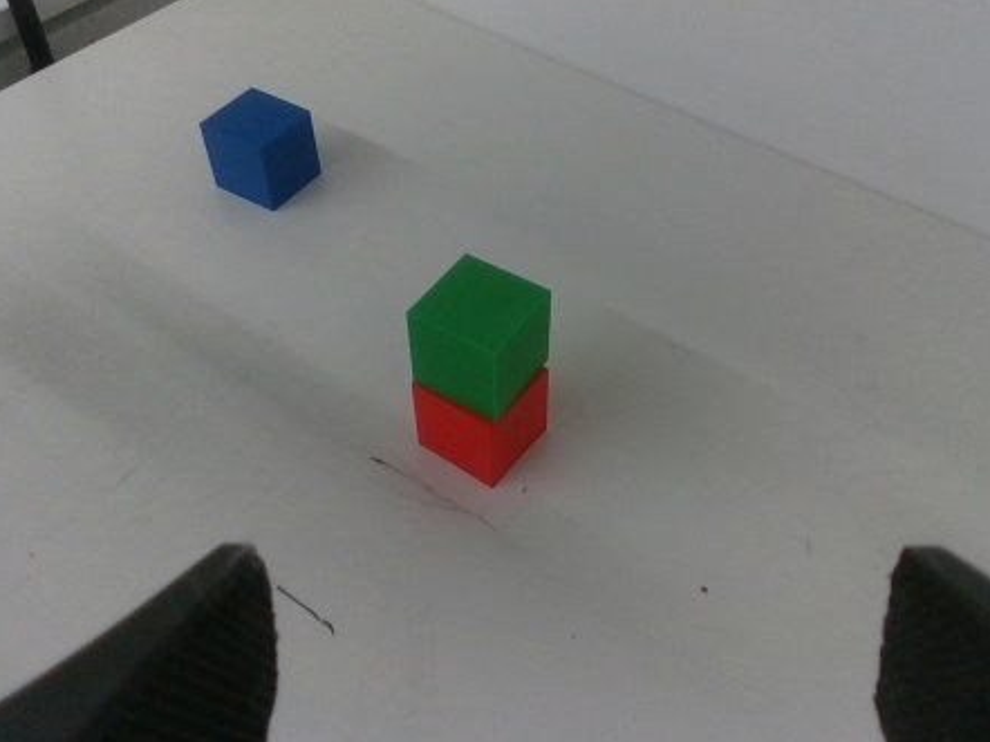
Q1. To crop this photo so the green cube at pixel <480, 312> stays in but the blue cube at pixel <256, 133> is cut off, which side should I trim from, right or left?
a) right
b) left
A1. b) left

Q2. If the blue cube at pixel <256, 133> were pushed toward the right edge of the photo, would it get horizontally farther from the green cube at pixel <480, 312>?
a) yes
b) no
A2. b) no

